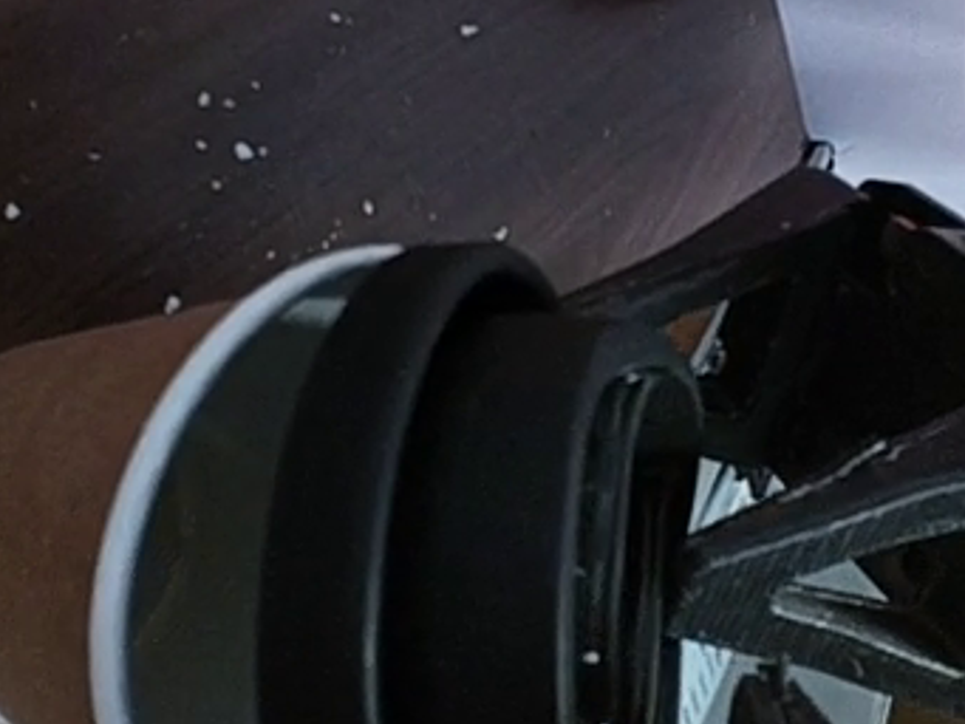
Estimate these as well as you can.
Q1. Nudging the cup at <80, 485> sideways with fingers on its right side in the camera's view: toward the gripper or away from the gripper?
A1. Away from the gripper

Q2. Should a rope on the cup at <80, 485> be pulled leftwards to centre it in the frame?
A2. No

